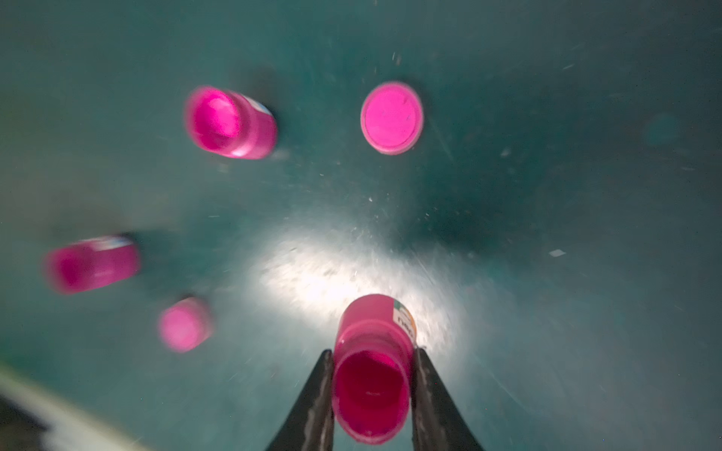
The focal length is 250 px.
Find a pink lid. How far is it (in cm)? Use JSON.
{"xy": [392, 111], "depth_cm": 13.6}
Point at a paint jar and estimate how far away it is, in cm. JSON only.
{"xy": [231, 129], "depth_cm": 14.1}
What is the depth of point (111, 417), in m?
0.238
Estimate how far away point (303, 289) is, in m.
0.177
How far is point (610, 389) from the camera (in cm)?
14.4
